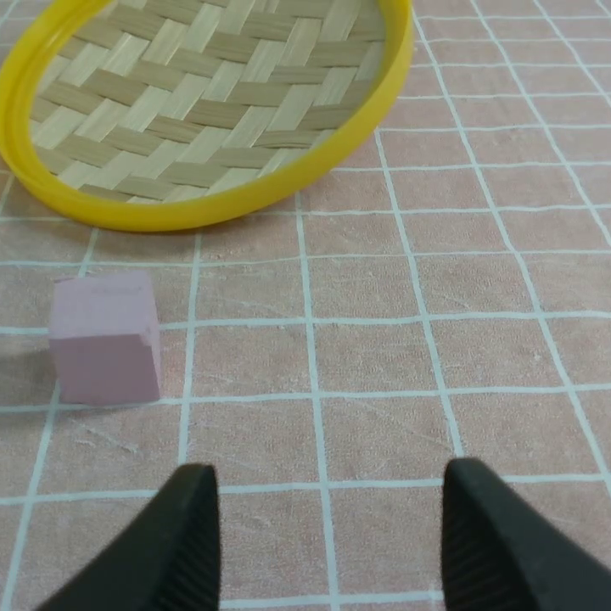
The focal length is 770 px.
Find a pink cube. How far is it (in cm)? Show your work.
Position in the image: (105, 325)
Edges: (99, 276), (109, 404)
Size in the image = sqrt((109 - 99)**2 + (404 - 276)**2) = 128 px
Physical size ~ 4.7 cm
Depth = focal length * physical size / size in the image = 770 * 4.7 / 128 = 28.3 cm
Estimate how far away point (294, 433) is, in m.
0.275
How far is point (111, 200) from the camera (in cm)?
35.6
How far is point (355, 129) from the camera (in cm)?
34.4
